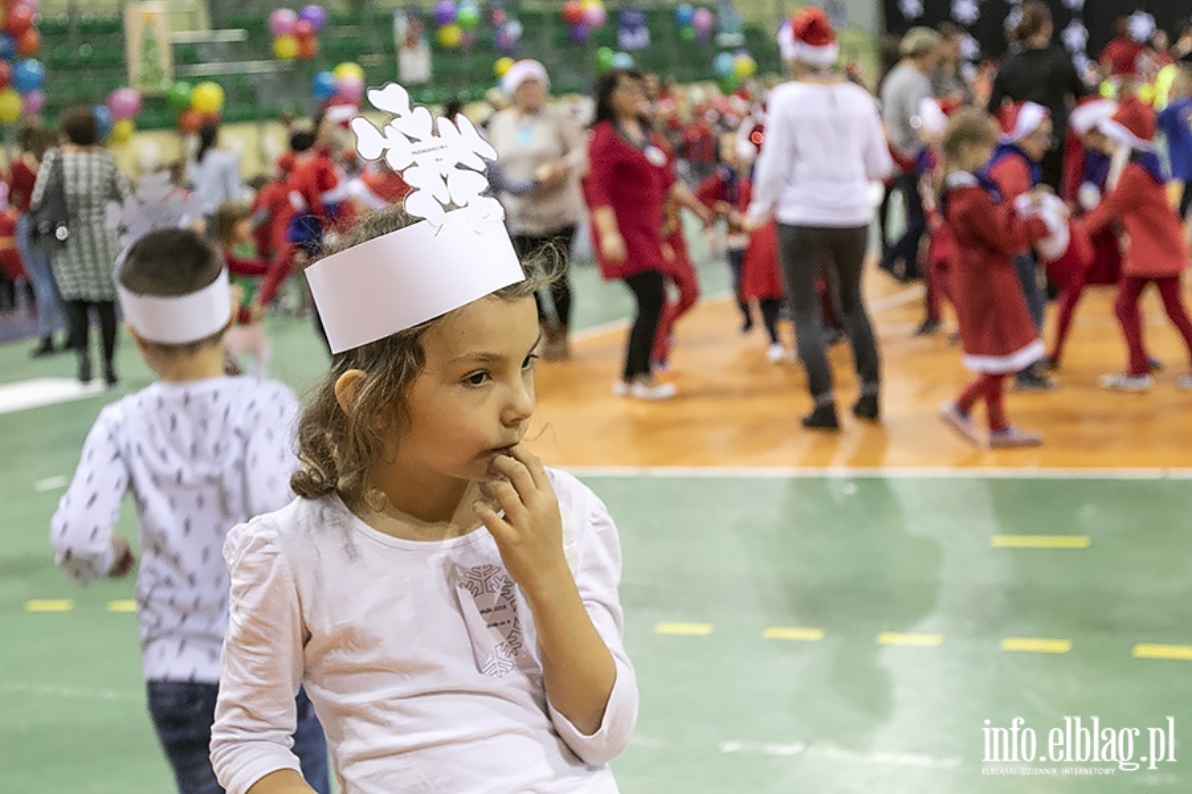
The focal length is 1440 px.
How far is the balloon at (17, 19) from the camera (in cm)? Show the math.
Edge pixels: (16, 0), (16, 38)
Real span ≈ 32.4 cm
Span in pixels = 38 - 0 = 38 px
Depth = focal length × real span / span in pixels = 1440 × 32.4 / 38 = 1227.8 cm
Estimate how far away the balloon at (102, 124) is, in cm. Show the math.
Edge pixels: (97, 105), (106, 139)
Real span ≈ 31.1 cm
Span in pixels = √((106 - 97)² + (139 - 105)²) = 35 px
Depth = focal length × real span / span in pixels = 1440 × 31.1 / 35 = 1279.5 cm
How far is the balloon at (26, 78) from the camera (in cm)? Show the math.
Edge pixels: (27, 57), (27, 94)
Real span ≈ 30.8 cm
Span in pixels = 94 - 57 = 37 px
Depth = focal length × real span / span in pixels = 1440 × 30.8 / 37 = 1198.7 cm
